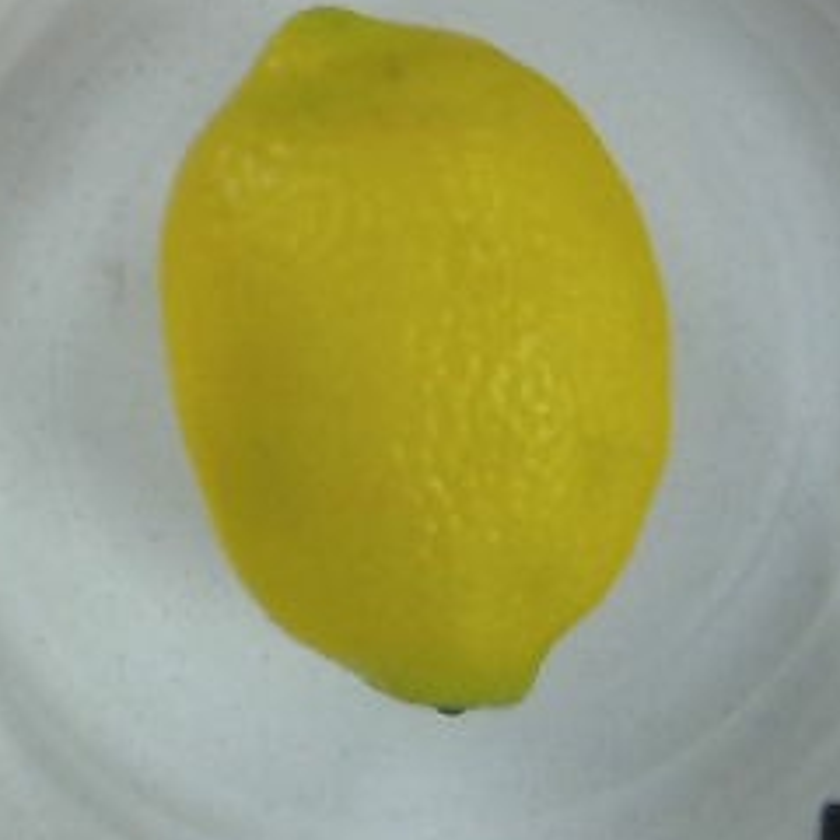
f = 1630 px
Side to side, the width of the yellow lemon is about 6.2 cm.
